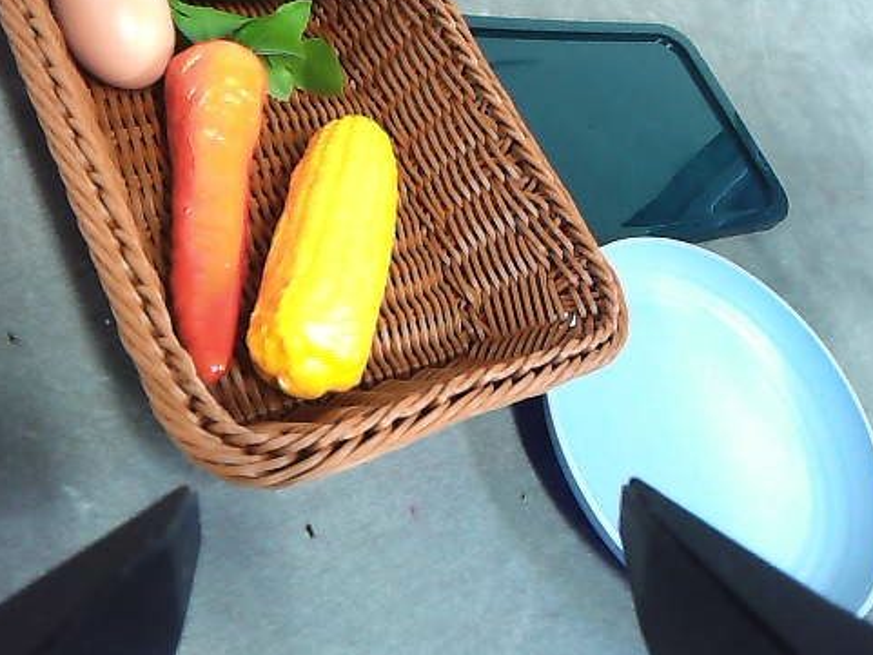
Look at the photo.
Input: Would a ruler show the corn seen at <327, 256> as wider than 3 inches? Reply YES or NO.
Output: NO
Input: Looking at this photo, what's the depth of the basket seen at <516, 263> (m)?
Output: In camera coordinates, the basket seen at <516, 263> has a depth of 0.36 metres.
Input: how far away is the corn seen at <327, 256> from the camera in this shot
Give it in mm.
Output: Seen from the camera, the corn seen at <327, 256> lies at a depth of 295 millimetres.
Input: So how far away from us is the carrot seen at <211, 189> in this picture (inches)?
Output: The carrot seen at <211, 189> is at a depth of 12 inches.
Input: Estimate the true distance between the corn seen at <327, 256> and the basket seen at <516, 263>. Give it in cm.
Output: The straight-line distance between the corn seen at <327, 256> and the basket seen at <516, 263> is 10 centimetres.
